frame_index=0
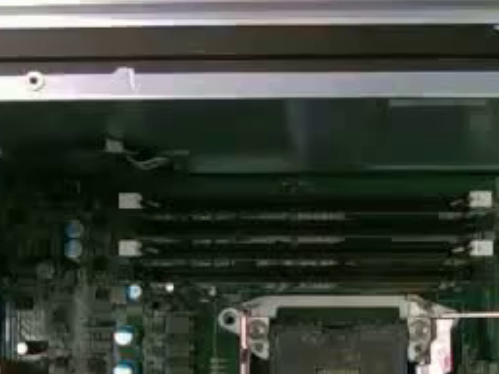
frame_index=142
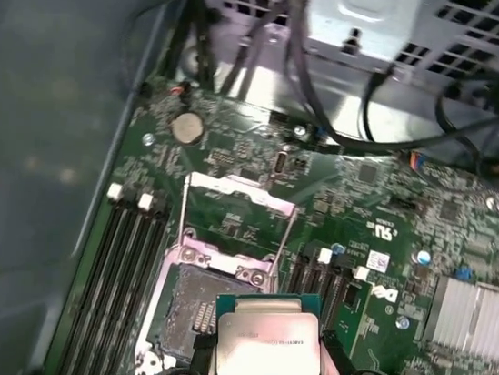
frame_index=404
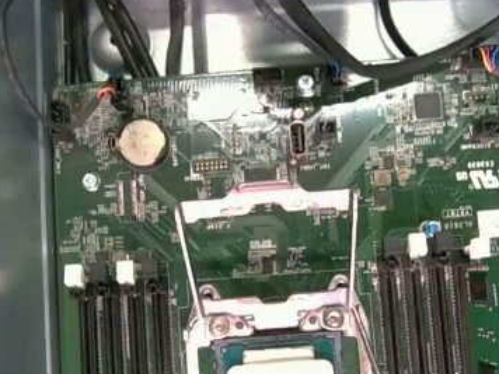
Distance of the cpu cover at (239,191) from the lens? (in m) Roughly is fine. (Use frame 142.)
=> 0.24 metres.
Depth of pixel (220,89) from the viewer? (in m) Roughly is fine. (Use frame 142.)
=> 0.26 metres.
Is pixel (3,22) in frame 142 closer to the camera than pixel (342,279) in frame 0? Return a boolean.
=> True
